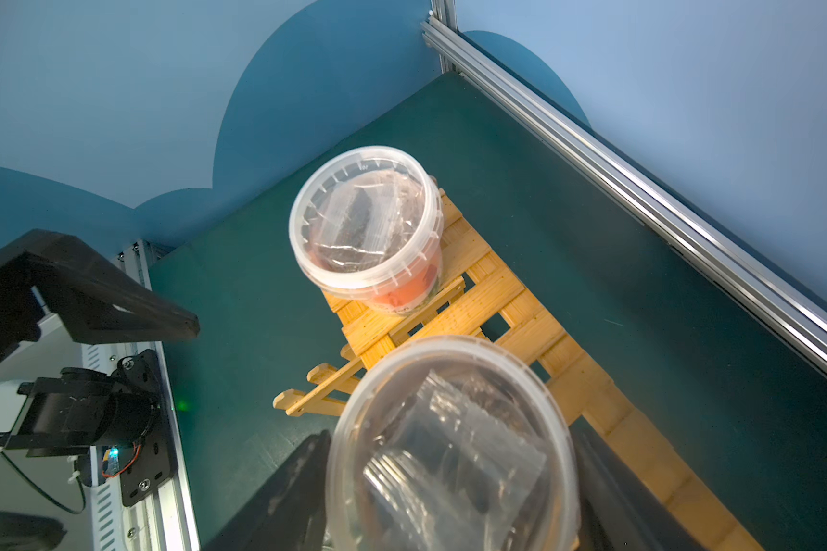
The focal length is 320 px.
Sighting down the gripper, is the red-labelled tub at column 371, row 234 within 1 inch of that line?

No

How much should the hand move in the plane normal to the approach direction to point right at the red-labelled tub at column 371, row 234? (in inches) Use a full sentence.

In the gripper's frame, pointing the fingers straight at the red-labelled tub at column 371, row 234 calls for a shift of 1.2 inches left and 1.5 inches up.

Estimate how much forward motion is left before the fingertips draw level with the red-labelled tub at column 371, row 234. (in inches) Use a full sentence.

The approach depth from the fingertips to the red-labelled tub at column 371, row 234 is about 2.8 inches.

